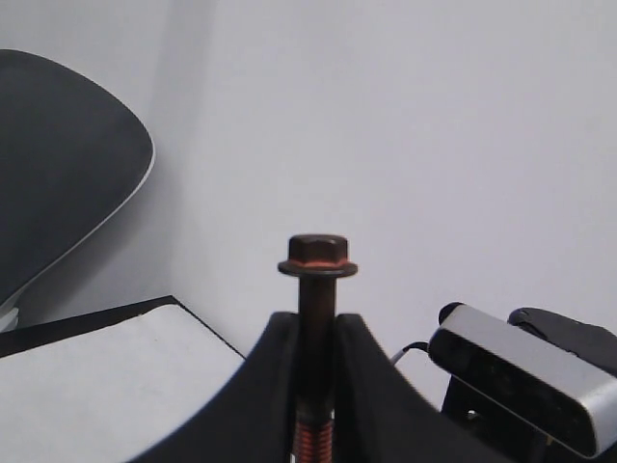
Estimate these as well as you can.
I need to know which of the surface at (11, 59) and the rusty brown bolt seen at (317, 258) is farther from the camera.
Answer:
the surface at (11, 59)
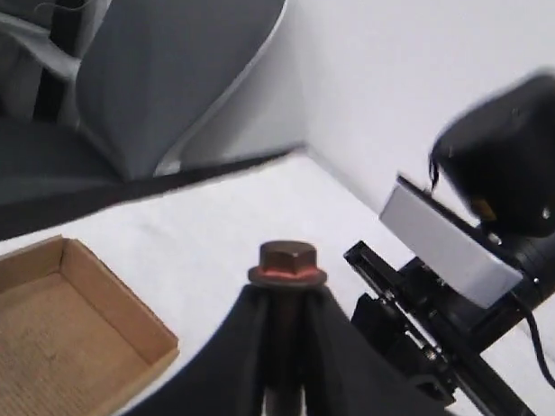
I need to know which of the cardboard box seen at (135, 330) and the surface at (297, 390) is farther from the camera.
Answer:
the cardboard box seen at (135, 330)
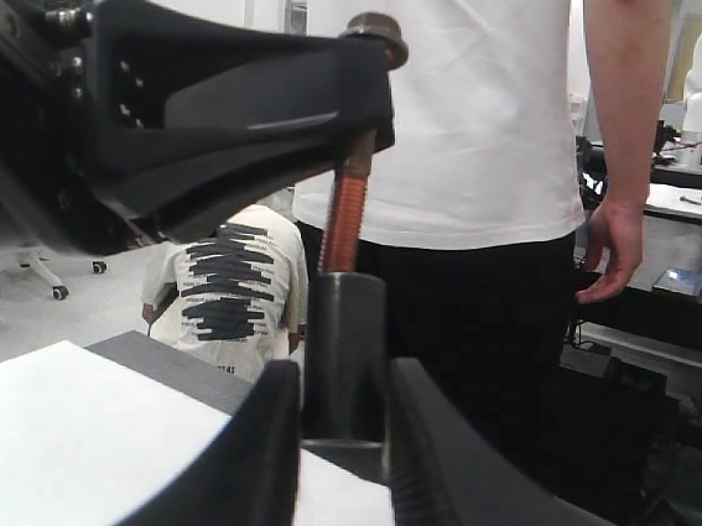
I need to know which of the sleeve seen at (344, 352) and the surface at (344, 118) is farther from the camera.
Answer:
the surface at (344, 118)
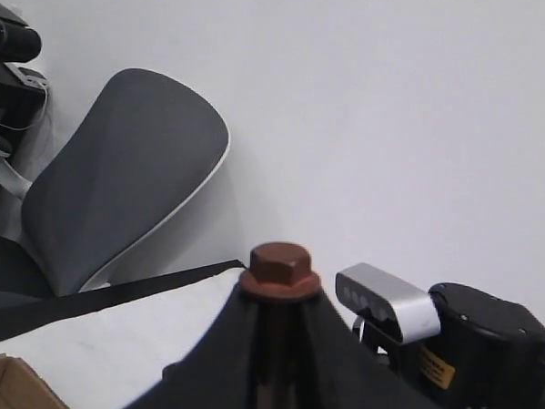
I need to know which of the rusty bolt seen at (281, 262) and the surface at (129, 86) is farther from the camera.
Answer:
the surface at (129, 86)
